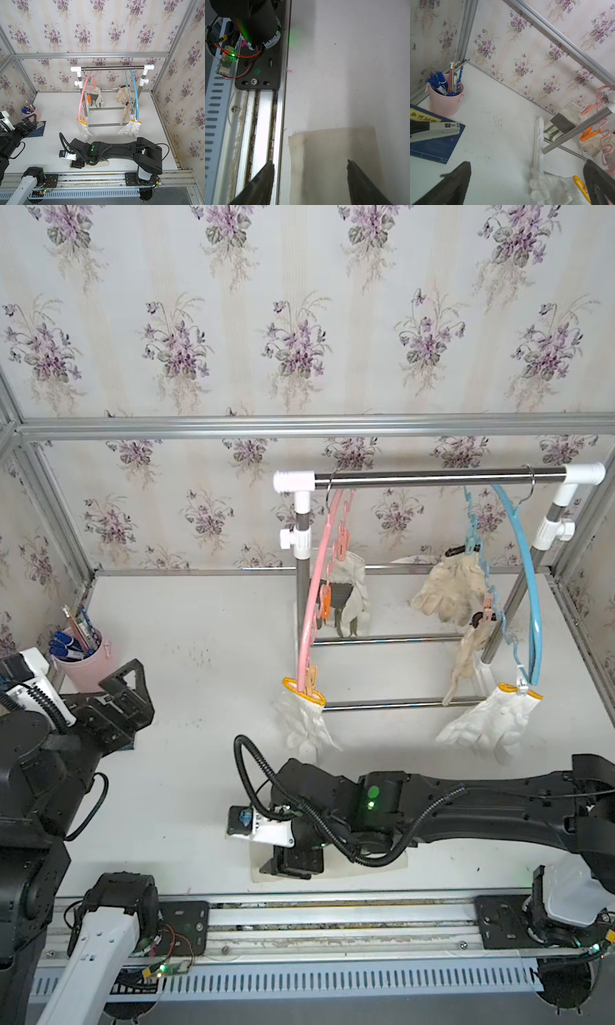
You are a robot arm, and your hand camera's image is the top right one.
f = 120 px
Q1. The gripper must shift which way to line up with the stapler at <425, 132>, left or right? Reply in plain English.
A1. The stapler at <425, 132>? left.

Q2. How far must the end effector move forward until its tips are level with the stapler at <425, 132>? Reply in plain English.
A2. Roughly 191 mm ahead of the tips.

